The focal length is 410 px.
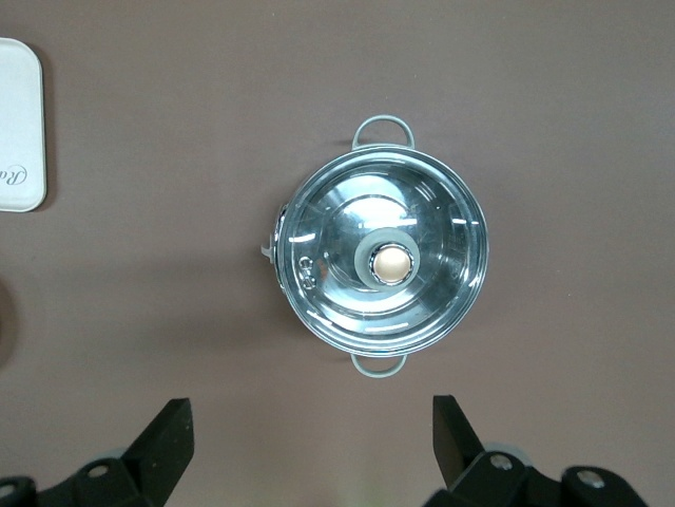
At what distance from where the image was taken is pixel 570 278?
617 mm

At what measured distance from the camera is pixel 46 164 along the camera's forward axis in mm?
554

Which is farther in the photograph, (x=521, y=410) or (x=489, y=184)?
(x=521, y=410)

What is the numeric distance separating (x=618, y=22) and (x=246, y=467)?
851mm

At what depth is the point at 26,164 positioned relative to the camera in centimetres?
54.9

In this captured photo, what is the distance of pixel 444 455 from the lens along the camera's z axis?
0.13m

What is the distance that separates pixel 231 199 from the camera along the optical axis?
1.885 ft

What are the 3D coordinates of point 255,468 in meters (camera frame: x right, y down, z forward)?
(-0.132, 0.334, 0.636)

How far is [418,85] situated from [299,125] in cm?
17.5

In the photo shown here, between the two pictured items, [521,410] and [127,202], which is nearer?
[127,202]

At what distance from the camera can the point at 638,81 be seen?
0.58 metres

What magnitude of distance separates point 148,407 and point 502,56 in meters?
0.72

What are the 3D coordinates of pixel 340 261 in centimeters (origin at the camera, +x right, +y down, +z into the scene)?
(0.0, 0.8, 54.0)

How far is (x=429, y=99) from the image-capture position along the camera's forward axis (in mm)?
568

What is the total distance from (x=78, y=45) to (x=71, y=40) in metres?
0.01

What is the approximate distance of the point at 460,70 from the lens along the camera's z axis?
56.5 cm

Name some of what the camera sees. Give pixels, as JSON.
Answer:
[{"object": "glass lid", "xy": [386, 263]}]

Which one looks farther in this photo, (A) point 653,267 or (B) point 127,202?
(A) point 653,267
